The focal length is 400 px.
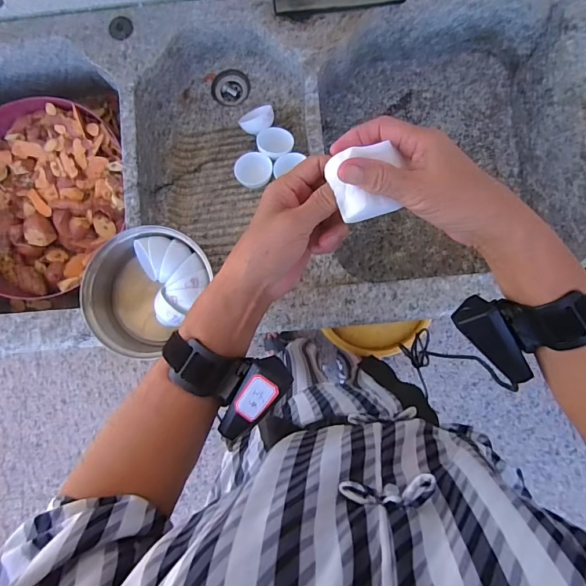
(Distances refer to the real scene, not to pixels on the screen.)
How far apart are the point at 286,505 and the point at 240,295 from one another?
14.6cm

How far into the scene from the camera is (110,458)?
1.016ft

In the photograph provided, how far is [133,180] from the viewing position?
1.994 feet

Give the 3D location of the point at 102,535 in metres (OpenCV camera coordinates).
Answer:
(-0.119, 0.149, 0.274)

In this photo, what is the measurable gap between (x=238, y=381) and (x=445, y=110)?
71.5 cm

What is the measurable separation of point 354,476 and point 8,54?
82.2cm

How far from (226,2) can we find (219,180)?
11.18 inches

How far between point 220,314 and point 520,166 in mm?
705

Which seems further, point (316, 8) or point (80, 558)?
point (316, 8)

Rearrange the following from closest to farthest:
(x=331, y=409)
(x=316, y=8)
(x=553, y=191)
(x=331, y=409), (x=316, y=8), (x=553, y=191)

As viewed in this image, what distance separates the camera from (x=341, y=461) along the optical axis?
0.31 meters

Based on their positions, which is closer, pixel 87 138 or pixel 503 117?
pixel 87 138

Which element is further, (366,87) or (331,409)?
(366,87)

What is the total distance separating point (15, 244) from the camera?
723mm

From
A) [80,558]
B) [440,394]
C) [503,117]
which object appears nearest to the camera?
[80,558]

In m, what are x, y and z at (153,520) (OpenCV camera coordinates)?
(-0.098, 0.155, 0.303)

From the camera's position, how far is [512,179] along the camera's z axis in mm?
762

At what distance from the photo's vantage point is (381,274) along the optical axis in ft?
2.58

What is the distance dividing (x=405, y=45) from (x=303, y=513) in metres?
0.79

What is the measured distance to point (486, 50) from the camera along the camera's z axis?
74.8cm

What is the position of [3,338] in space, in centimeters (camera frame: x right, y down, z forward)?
(-44.0, 6.3, 62.5)

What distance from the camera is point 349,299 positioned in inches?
23.59

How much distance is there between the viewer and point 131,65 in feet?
1.99
